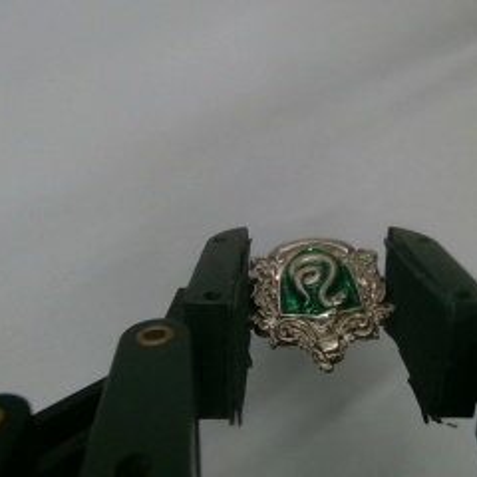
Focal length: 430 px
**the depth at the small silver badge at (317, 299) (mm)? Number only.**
86

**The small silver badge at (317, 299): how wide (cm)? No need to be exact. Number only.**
3

